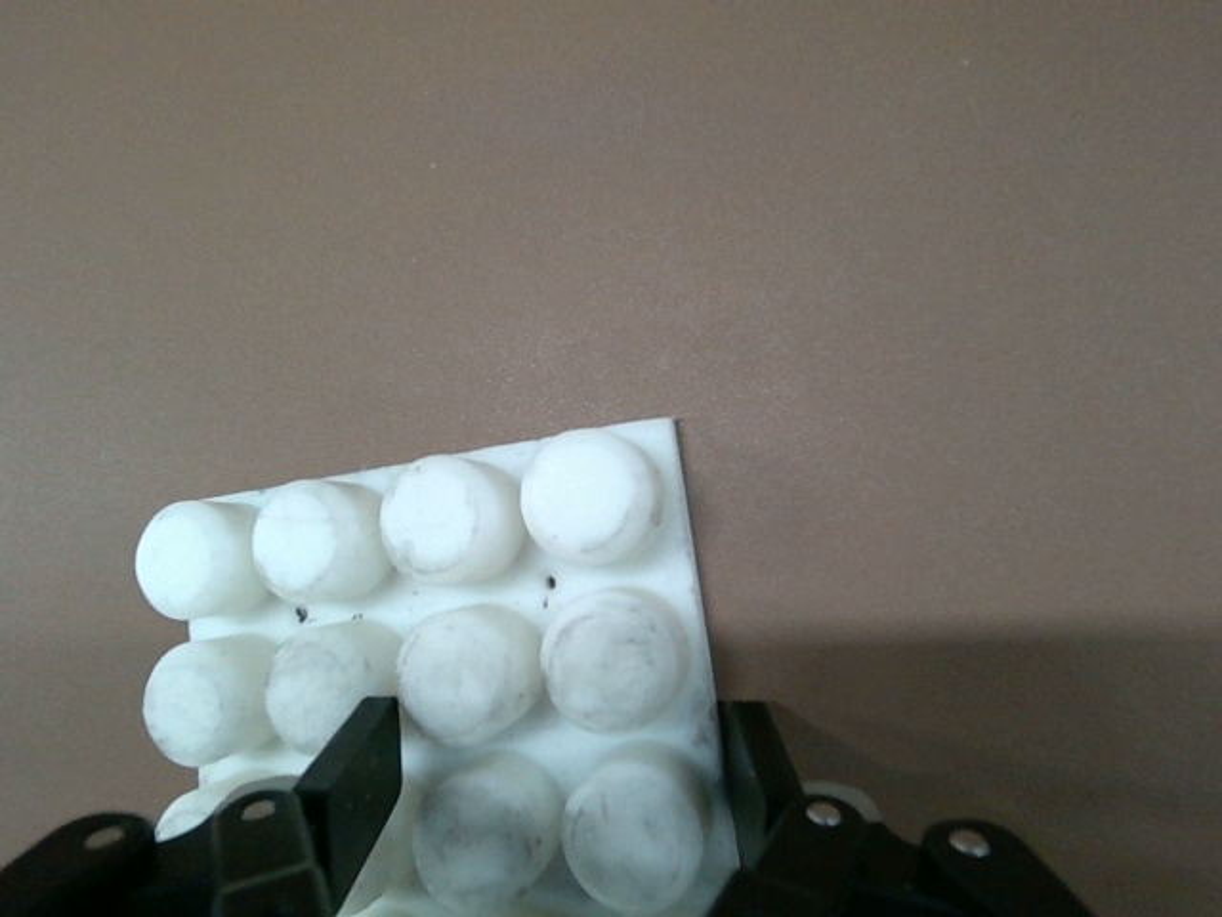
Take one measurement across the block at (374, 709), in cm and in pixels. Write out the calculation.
Actual size ~ 12.3 cm
Endpoints: (156, 740), (708, 662)
Size in pixels = sqrt((708 - 156)**2 + (740 - 662)**2) = 557 px
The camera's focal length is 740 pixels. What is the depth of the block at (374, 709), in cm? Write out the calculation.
Depth = focal length * actual size / size in pixels = 740 * 12.3 / 557 = 16.3 cm
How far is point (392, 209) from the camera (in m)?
0.19
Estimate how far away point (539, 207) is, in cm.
18.1
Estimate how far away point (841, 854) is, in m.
0.10
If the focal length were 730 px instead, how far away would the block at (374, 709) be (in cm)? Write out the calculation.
Depth = focal length * actual size / size in pixels = 730 * 12.3 / 557 = 16.1 cm
